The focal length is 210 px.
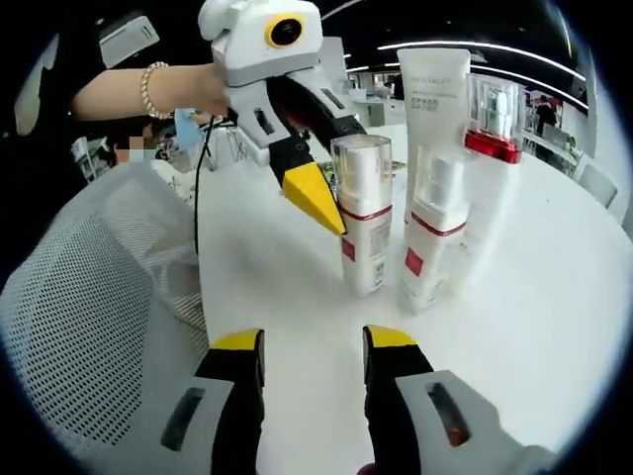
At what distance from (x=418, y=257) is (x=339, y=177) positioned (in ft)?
0.218

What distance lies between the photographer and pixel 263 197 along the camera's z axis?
35.4cm

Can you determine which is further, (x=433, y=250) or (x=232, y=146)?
(x=232, y=146)

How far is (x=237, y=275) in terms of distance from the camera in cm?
21.1

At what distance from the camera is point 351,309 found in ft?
0.531

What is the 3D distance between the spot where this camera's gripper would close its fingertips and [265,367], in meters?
0.062

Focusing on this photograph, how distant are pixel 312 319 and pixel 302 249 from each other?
88 mm

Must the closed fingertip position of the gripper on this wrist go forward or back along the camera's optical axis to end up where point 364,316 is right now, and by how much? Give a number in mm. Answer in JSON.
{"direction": "forward", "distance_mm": 27}

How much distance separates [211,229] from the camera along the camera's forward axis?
300 millimetres

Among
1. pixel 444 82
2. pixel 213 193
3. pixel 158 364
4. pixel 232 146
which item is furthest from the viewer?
pixel 232 146

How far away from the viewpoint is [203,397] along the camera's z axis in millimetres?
46

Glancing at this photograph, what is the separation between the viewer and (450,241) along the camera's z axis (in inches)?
3.81

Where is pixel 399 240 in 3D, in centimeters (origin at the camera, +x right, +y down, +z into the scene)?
(9.3, 0.3, 21.5)

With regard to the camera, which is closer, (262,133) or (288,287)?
(262,133)

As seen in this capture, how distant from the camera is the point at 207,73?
12.8cm

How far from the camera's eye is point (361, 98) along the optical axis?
10.032ft

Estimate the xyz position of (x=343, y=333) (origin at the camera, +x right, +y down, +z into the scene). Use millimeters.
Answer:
(23, 72, 145)

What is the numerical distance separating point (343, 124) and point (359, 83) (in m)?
5.723

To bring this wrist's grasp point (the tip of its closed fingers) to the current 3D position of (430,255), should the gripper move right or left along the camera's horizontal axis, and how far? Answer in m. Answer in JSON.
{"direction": "right", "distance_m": 0.055}

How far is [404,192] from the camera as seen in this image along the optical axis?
11.69 inches

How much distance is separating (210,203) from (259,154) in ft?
1.042

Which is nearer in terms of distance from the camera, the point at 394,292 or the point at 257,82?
the point at 257,82

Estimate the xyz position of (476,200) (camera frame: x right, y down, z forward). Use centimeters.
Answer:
(10.1, -2.4, 10.0)

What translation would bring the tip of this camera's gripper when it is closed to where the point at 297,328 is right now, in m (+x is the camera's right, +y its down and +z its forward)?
(-0.024, 0.016, 0.028)

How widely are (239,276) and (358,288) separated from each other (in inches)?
4.90

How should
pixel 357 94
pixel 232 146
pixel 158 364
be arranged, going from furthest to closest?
pixel 357 94 > pixel 232 146 > pixel 158 364

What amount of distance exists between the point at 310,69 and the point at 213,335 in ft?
0.793
